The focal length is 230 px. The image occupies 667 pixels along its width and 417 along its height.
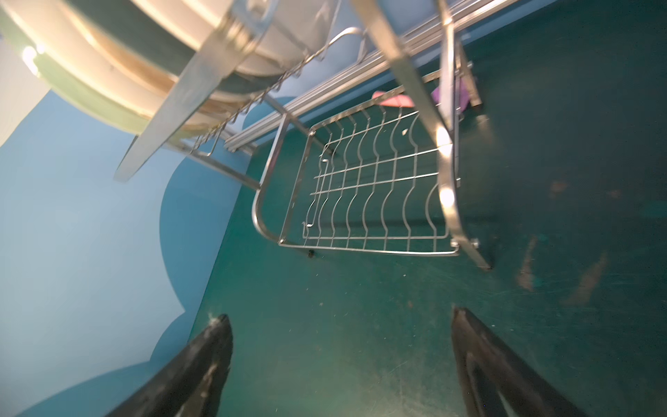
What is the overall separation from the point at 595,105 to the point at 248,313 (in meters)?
0.674

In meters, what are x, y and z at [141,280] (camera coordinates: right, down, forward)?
(-0.539, 0.231, 0.647)

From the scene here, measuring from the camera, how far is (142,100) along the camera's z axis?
0.559 feet

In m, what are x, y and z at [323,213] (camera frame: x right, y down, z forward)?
(-0.027, 0.043, 0.506)

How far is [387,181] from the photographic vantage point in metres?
0.416

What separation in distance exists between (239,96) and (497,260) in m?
0.317

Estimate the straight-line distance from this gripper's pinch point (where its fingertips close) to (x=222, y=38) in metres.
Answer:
0.107

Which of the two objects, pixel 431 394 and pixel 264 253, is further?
pixel 264 253

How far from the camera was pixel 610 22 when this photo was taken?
0.297m

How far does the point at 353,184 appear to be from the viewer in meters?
0.480

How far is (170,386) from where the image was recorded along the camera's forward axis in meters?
0.064

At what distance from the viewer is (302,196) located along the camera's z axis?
22.84 inches

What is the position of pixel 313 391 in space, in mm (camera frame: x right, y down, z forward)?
(-34, 290, 363)

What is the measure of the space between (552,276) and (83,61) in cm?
42.4

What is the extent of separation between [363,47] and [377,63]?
0.046m

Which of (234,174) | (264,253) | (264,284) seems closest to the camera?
(234,174)

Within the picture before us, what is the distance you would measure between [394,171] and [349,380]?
303mm

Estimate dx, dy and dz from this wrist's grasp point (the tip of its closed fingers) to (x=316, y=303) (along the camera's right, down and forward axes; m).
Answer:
(-0.035, 0.140, 0.330)

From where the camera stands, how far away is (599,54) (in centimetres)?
29.0

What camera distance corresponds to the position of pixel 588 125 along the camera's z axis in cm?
27.0

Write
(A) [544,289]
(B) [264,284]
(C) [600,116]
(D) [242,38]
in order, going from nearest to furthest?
1. (D) [242,38]
2. (A) [544,289]
3. (C) [600,116]
4. (B) [264,284]

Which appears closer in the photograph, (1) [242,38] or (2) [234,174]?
(1) [242,38]

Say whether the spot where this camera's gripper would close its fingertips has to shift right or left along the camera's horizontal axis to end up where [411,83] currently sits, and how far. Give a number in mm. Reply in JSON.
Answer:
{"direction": "right", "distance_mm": 52}

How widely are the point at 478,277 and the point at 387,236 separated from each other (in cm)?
13.6

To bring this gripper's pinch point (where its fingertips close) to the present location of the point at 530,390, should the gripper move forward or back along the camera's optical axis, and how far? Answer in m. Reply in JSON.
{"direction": "back", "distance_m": 0.034}

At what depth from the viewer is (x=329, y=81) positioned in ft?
1.784

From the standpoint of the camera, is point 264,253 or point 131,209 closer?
point 264,253
